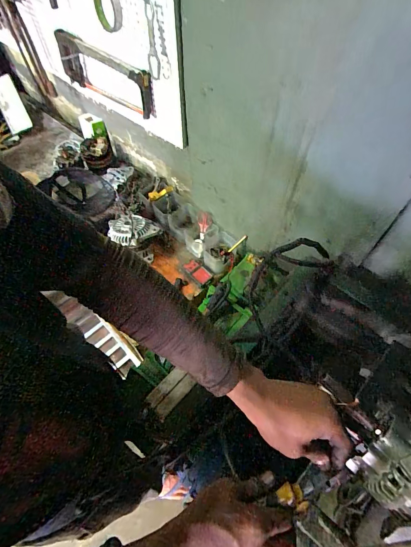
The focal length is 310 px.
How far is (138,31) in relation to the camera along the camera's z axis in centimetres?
73.3

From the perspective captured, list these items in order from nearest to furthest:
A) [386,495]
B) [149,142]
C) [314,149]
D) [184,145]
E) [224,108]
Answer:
[386,495] → [314,149] → [224,108] → [184,145] → [149,142]

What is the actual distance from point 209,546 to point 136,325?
243mm

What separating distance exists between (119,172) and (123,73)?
14.91 inches

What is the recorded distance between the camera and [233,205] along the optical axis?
95.6 centimetres

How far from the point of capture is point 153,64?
0.755m

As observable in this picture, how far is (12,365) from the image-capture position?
22.47 inches

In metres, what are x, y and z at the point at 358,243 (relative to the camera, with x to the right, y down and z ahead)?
(0.360, -0.071, 0.726)

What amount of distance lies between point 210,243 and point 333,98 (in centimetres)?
60.7

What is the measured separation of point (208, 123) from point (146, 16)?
10.45 inches

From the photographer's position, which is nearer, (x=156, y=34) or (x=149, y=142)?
(x=156, y=34)

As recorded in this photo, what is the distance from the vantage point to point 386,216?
2.128 ft

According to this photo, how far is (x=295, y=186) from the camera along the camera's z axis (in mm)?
716

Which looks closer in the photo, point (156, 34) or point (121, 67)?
point (156, 34)

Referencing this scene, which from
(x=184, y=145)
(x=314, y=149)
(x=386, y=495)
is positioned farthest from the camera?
(x=184, y=145)

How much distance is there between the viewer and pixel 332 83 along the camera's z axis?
57.8 cm

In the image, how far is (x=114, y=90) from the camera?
935 mm

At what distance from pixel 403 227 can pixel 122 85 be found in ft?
2.704

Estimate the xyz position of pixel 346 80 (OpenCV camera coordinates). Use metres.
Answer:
(0.256, -0.350, 0.560)

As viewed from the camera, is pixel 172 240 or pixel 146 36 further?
pixel 172 240

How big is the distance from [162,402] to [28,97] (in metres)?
1.644

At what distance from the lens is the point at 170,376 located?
24.59 inches

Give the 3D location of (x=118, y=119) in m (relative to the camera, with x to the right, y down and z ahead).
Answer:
(-0.315, -0.560, 1.120)
